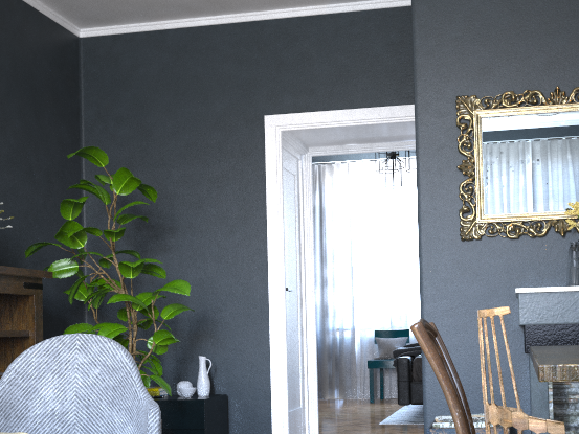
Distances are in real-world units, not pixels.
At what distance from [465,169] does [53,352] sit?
2.52m

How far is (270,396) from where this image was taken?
6220 mm

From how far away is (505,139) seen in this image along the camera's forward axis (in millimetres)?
4893

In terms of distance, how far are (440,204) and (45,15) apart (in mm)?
3084

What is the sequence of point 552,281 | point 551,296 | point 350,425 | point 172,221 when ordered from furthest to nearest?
point 350,425 > point 172,221 > point 552,281 > point 551,296

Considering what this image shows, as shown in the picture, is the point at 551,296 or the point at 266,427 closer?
the point at 551,296

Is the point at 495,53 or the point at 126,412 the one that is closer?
the point at 126,412

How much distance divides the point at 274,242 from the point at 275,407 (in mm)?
1116

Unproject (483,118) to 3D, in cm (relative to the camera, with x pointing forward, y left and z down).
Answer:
(493, -102, -52)

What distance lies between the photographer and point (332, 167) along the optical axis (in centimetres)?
1102

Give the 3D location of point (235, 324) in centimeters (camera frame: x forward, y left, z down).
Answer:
(634, 37, 74)

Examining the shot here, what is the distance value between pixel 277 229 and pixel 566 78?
224 centimetres

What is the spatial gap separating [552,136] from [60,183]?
3.32 metres

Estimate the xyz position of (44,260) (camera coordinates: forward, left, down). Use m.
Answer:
(6.12, 1.59, 0.29)

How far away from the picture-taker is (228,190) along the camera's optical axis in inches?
254

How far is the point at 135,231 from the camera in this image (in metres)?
6.59

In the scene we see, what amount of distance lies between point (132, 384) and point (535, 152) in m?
2.66

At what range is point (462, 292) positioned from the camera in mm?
4872

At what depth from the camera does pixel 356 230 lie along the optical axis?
10846 mm

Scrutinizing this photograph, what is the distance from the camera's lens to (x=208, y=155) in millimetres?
6525

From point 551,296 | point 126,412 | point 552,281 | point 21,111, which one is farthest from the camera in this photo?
point 21,111

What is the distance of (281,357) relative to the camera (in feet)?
20.3

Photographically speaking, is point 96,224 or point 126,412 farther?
point 96,224
